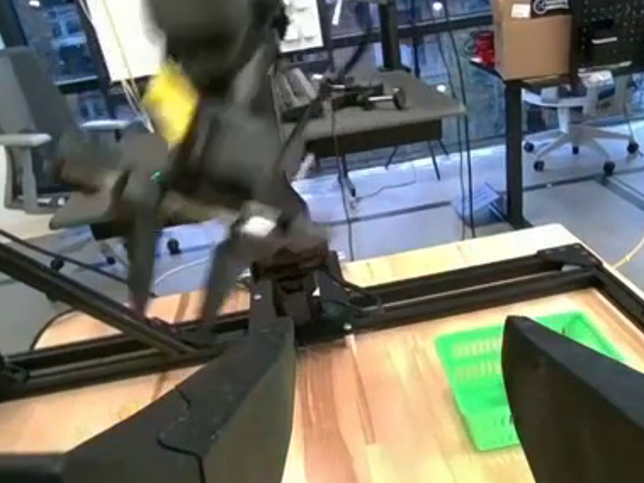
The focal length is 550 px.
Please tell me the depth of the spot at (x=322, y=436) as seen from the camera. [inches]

approx. 20.4 inches

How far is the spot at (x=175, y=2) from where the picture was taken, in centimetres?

approx. 31.7 centimetres

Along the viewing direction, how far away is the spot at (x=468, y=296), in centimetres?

approx. 67.2 centimetres

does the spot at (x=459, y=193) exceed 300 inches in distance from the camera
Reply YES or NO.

NO

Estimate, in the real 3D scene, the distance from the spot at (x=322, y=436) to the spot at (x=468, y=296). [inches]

approx. 10.4 inches

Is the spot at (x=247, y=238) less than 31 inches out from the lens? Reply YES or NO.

YES

